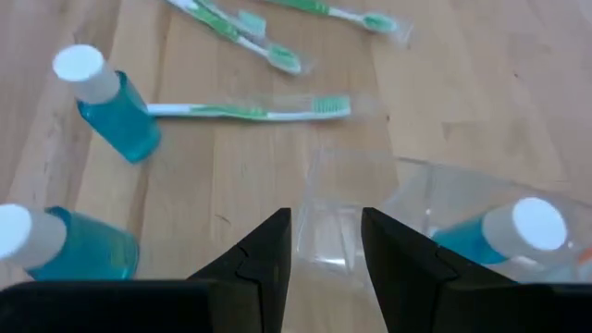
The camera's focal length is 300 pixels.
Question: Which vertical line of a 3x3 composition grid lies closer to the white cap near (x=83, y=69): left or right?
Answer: Left.

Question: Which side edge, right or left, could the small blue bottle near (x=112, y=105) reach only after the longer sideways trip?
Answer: Right.

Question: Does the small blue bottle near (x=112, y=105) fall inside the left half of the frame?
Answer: Yes.

